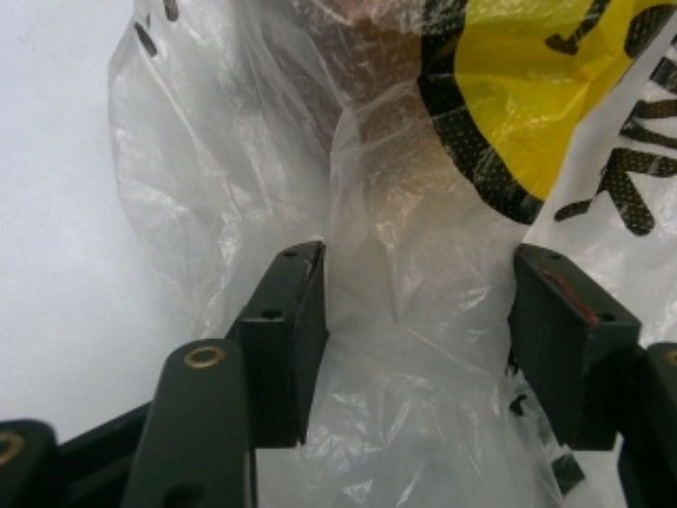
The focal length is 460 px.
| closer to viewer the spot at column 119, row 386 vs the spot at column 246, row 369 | spot at column 246, row 369 |
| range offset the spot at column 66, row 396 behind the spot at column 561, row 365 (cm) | 3.5 |
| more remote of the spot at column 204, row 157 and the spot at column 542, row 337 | spot at column 204, row 157 |
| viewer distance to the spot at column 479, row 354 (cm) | 9.1 |
